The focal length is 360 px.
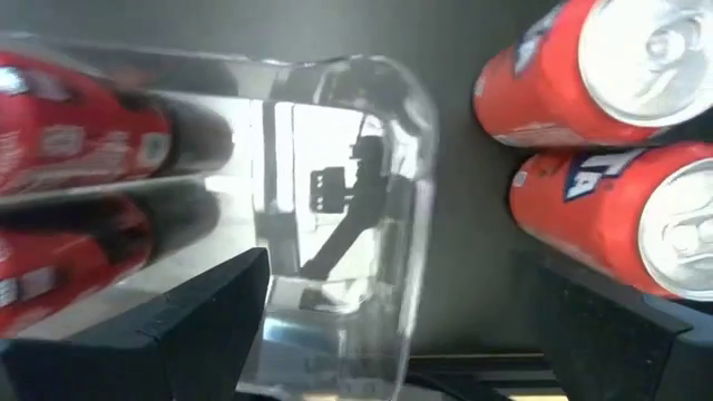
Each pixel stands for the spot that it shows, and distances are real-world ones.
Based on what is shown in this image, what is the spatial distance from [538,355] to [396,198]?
0.16 meters

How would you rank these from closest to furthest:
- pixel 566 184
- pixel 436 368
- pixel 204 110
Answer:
pixel 566 184 → pixel 204 110 → pixel 436 368

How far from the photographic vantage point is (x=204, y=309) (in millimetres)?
73

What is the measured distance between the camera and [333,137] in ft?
0.82

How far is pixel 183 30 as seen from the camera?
9.57 inches

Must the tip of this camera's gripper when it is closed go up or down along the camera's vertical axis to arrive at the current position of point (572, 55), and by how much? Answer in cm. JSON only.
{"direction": "up", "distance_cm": 7.2}

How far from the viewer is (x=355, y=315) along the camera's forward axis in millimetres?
268

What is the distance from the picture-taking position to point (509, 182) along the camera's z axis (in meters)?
0.25

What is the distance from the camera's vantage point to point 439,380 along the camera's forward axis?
25.2 centimetres

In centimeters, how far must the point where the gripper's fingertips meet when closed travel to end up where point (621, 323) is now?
5.8

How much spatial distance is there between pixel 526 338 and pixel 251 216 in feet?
0.73

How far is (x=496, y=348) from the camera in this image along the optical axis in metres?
0.27

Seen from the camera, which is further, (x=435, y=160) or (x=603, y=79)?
(x=435, y=160)

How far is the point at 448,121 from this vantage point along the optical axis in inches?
9.74

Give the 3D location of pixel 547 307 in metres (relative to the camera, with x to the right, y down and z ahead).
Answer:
(0.045, 0.025, 0.087)

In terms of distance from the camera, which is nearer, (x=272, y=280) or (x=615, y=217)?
(x=615, y=217)

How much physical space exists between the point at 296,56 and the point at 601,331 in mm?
232

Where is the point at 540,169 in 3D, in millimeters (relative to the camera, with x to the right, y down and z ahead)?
(106, -21, 211)

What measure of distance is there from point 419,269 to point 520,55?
0.16m

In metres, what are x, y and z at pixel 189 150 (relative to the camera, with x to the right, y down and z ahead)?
(-0.098, -0.032, 0.208)

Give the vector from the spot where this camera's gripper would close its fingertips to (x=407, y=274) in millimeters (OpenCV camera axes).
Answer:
(24, 31, 152)

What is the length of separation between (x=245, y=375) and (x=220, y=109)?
0.18 m

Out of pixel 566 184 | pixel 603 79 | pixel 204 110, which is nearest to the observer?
pixel 603 79

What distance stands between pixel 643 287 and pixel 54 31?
14.57 inches

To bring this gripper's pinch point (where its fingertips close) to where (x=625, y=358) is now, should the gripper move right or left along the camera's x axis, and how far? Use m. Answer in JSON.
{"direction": "right", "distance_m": 0.038}

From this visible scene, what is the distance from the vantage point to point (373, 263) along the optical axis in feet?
0.86

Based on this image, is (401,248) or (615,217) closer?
(615,217)
